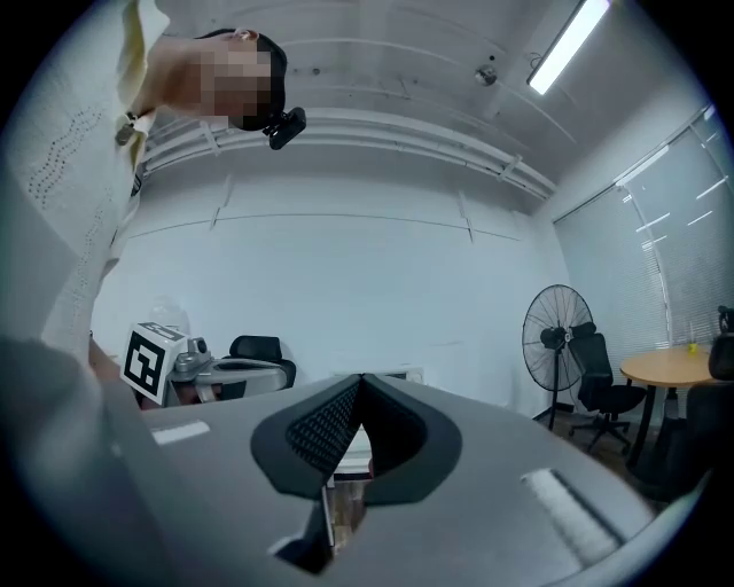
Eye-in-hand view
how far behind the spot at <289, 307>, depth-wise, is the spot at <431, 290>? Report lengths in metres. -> Around 0.19 m
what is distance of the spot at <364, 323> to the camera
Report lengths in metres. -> Around 1.26 m
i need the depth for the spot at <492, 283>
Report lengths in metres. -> Around 1.52 m
